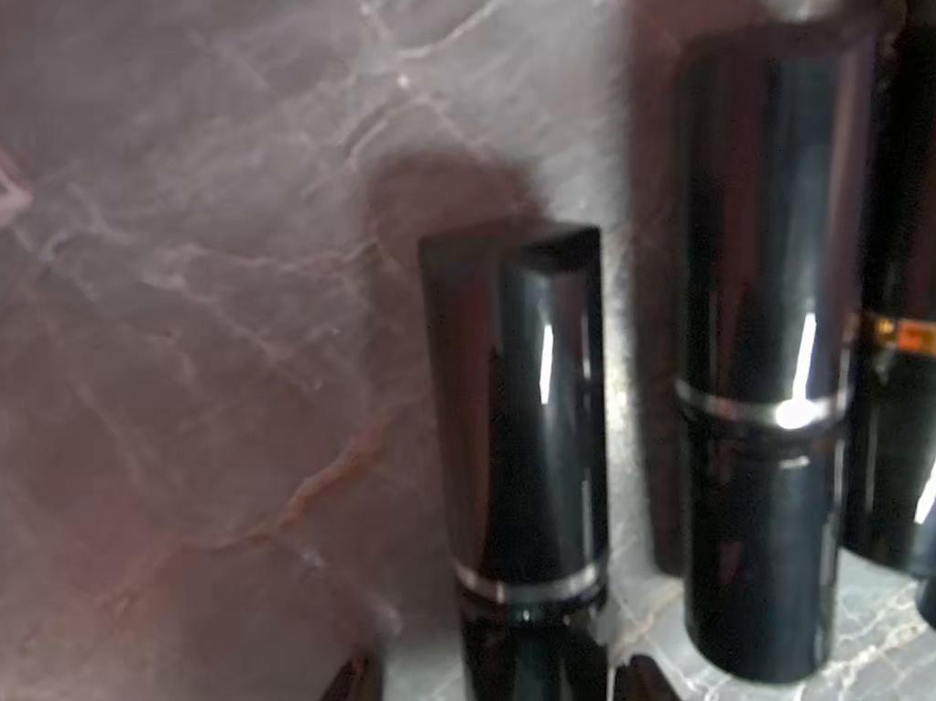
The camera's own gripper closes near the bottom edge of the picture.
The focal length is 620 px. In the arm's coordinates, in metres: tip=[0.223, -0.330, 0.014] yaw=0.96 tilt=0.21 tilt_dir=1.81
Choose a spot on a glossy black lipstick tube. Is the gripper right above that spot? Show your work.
Glossy black lipstick tube: pixel (544, 679)
Spot straight below the gripper: (498, 687)
Offset right in the image ≈ 0.004 m
Offset up in the image ≈ 0.017 m
Image right, in the arm's axes = (cos(yaw), sin(yaw)) = (cos(0.96), sin(0.96)) = (0.574, 0.819)
Image up, in the arm's axes = (-sin(yaw), cos(yaw)) = (-0.819, 0.574)
Move = offset right × image right + offset up × image up = 0.004 × (0.574, 0.819) + 0.017 × (-0.819, 0.574) = (-0.012, 0.013) m
New position = tip + move = (0.223, -0.330) + (-0.012, 0.013) = (0.211, -0.317) m
Distance to move = √((-0.012)² + 0.013²) = 0.018 m
Lined up (within 0.02 m)? 0.018 < 0.02, so yes
